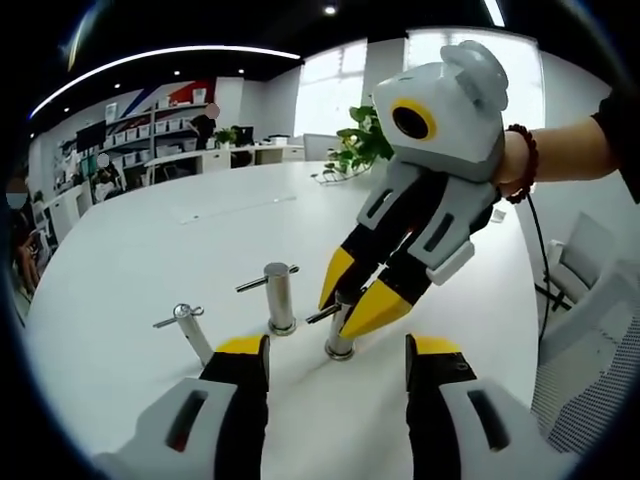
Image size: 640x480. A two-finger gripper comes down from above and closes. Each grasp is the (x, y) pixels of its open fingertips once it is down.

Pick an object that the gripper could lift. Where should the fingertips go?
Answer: [[227, 308], [313, 294]]

